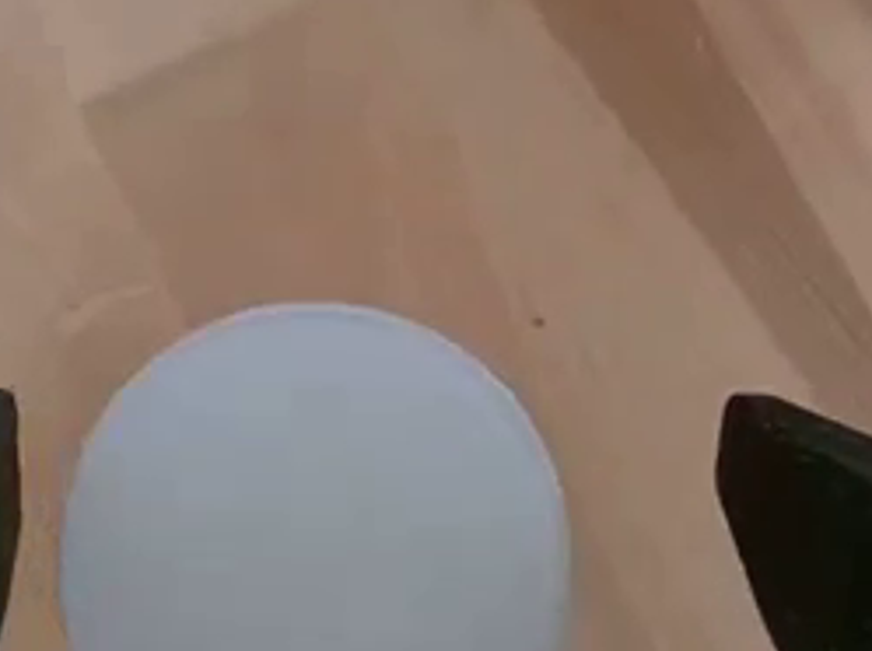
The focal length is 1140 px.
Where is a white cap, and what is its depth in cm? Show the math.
Position in the image: (316, 558)
Endpoints: (61, 567), (569, 567)
Size in pixels = 569 − 61 = 508 px
Actual size ≈ 4.7 cm
Depth = focal length × actual size / size in pixels = 1140 × 4.7 / 508 = 10.5 cm
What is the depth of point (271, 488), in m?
0.105
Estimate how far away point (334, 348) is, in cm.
10.5
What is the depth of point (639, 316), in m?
0.173
